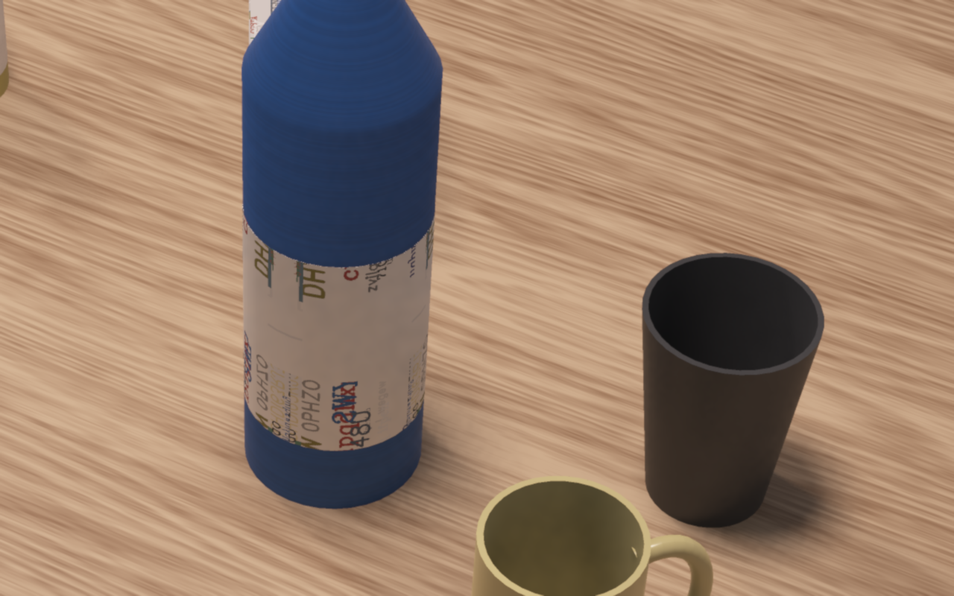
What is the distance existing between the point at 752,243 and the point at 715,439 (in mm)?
237

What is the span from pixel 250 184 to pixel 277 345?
8.4 cm

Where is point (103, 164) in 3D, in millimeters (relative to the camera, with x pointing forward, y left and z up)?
(1429, 208, 75)

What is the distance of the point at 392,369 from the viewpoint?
1.192m

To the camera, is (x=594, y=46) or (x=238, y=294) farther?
(x=594, y=46)

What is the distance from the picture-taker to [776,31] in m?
1.560

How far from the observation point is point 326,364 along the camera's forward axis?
1.177 m

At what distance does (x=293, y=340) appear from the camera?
1.172 meters

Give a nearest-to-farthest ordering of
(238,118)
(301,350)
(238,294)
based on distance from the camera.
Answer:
1. (301,350)
2. (238,294)
3. (238,118)

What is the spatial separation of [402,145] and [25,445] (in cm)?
28.3

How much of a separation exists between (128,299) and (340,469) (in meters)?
0.189

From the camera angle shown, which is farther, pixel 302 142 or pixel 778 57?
pixel 778 57

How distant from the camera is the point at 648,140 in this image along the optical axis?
147.2cm

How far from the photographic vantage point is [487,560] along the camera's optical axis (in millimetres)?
1074

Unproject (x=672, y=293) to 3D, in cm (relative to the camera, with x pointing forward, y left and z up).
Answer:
(122.2, -9.3, 0.2)

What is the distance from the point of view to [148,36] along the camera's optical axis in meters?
1.521

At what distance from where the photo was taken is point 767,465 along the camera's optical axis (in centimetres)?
122.4

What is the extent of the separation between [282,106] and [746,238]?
1.306ft

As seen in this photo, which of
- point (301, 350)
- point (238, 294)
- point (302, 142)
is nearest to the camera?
point (302, 142)

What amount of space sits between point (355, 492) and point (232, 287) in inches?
6.78

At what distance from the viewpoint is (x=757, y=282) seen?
1225 millimetres

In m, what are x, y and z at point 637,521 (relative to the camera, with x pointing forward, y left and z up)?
(1.096, -0.069, -0.096)
